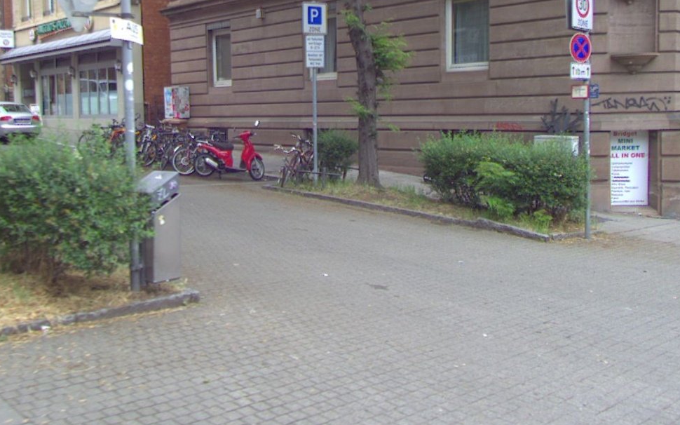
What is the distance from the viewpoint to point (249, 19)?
20.4 metres

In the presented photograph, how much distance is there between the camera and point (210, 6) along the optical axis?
21504 millimetres

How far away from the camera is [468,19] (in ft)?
54.1

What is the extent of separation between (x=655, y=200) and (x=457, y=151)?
503 centimetres

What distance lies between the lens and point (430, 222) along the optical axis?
36.2ft

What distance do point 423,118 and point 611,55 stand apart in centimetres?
580

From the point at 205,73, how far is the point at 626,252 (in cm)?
1558

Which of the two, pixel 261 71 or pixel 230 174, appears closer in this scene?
pixel 230 174

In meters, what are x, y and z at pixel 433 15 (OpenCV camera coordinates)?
(2.14, -4.38, 16.24)

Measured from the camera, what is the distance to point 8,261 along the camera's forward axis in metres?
5.78

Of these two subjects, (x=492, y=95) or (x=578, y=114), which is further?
(x=492, y=95)

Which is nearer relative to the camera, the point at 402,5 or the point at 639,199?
the point at 639,199

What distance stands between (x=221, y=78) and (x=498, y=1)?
32.7ft

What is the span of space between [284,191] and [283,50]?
288 inches

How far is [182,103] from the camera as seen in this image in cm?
2269

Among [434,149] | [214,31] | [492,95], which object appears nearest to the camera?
[434,149]

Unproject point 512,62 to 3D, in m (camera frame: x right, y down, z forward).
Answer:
(3.58, -3.08, 15.14)

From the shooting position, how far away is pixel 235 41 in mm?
20950

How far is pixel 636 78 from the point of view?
556 inches

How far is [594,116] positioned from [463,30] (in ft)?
12.7

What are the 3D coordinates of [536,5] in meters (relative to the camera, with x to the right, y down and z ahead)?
(3.97, -4.07, 14.62)

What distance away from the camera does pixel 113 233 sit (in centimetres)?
503

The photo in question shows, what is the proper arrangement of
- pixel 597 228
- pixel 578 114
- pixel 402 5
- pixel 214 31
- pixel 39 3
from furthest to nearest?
1. pixel 39 3
2. pixel 214 31
3. pixel 402 5
4. pixel 578 114
5. pixel 597 228
